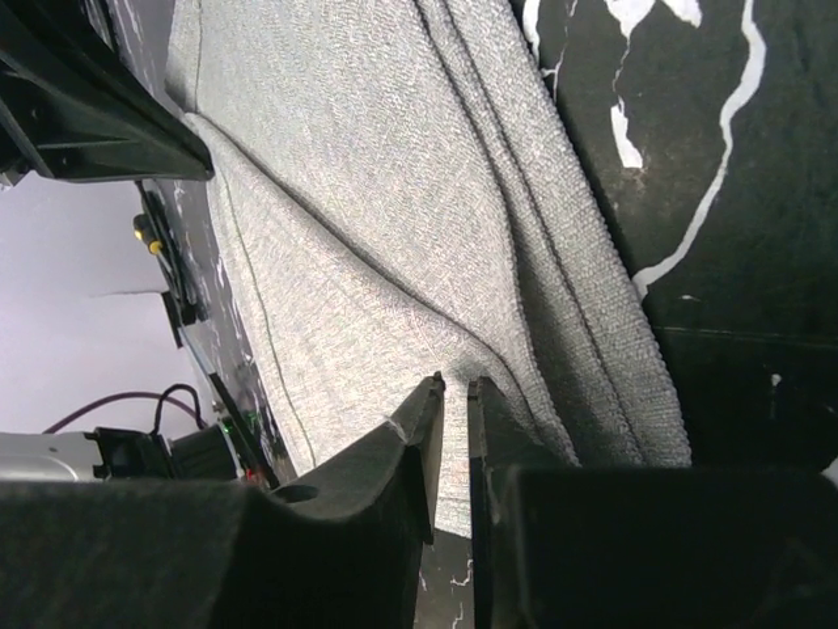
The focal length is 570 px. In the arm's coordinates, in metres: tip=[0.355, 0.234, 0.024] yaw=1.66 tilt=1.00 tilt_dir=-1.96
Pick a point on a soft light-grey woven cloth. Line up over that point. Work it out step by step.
Soft light-grey woven cloth: at (422, 261)
Spot straight below the gripper: (468, 381)
Error right in the picture ≈ -0.025 m
Error up in the picture ≈ 0.026 m
Picture right, in the arm's axes = (cos(yaw), sin(yaw)) = (cos(1.66), sin(1.66)) = (-0.089, 0.996)
Picture up, in the arm's axes = (-sin(yaw), cos(yaw)) = (-0.996, -0.089)
Move = error right · picture right + error up · picture up = -0.025 · (-0.089, 0.996) + 0.026 · (-0.996, -0.089) = (-0.024, -0.027) m
Target = tip + move = (0.355, 0.234) + (-0.024, -0.027) = (0.331, 0.207) m
Distance to move = √((-0.024)² + (-0.027)²) = 0.036 m
Lined up before moving (within 0.02 m)? 0.036 ≥ 0.02, so no
